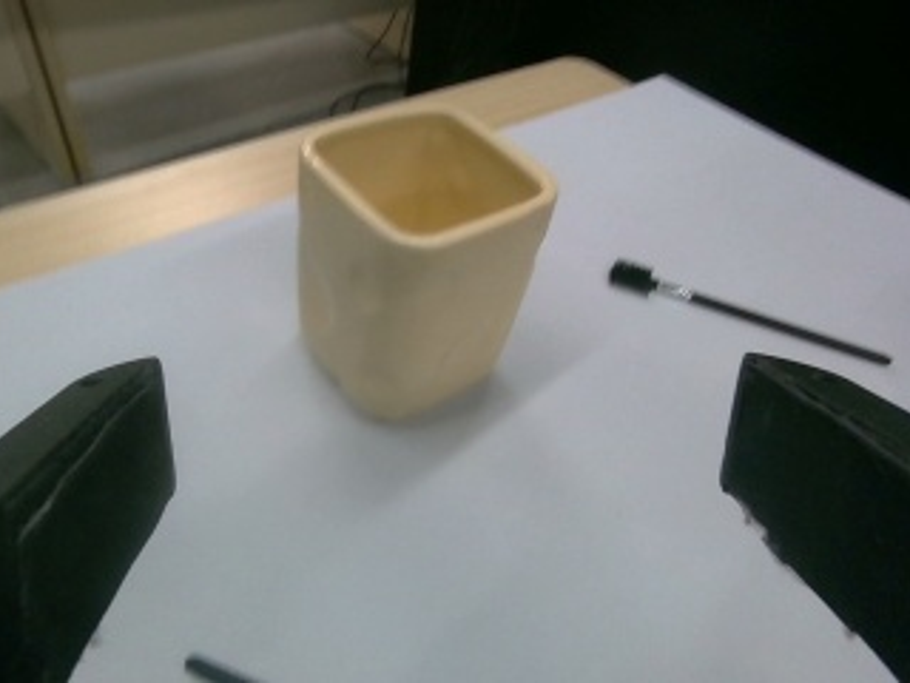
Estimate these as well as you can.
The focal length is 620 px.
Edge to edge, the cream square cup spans 9.7 cm.
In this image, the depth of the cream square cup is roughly 29.7 cm.
